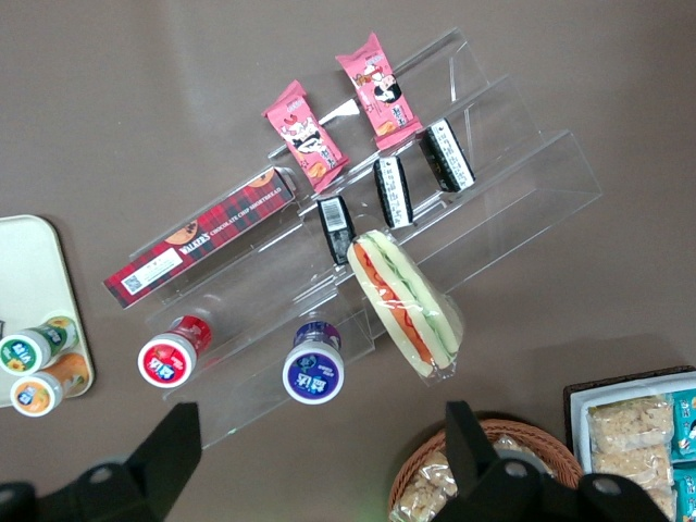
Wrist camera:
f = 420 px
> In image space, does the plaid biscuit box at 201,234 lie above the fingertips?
yes
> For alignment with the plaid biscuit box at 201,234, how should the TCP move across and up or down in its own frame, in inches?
6.3 in to the left, 1.7 in up
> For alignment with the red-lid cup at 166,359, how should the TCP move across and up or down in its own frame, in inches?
7.1 in to the left, 3.2 in down
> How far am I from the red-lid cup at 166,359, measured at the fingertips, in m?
0.328 m
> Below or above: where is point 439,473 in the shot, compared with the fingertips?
below
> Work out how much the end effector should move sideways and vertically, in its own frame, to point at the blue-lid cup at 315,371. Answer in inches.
0.9 in to the left, 2.7 in down
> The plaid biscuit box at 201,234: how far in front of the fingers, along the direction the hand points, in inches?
12.4 in
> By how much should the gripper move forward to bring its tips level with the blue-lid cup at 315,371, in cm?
20.5 cm
